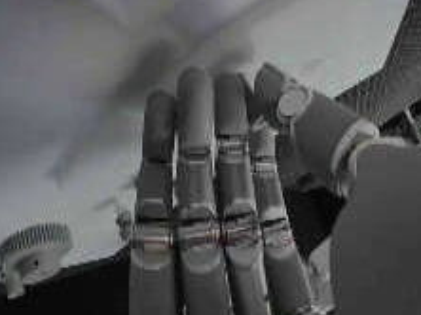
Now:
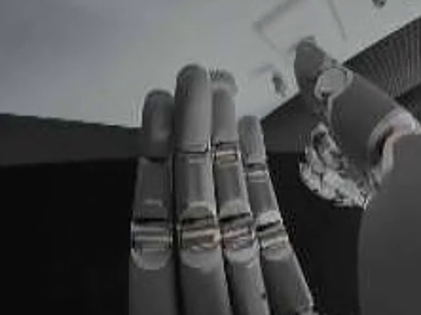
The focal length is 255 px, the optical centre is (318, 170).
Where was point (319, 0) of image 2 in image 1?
hidden
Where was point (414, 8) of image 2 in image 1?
[332, 85]
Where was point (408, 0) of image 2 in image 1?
[321, 80]
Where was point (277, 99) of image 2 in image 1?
hidden
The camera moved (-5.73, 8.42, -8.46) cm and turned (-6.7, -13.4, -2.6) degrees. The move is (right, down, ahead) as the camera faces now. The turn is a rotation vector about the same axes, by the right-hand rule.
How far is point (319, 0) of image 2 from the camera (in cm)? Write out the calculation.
Same point in image 1: hidden, so can't triangulate
Depth by eye ≈ 21.4 cm
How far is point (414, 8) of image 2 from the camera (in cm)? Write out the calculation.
Same point in image 1: (332, 85)
Lens distortion: too large to triangulate
Depth by eye ≈ 29.6 cm
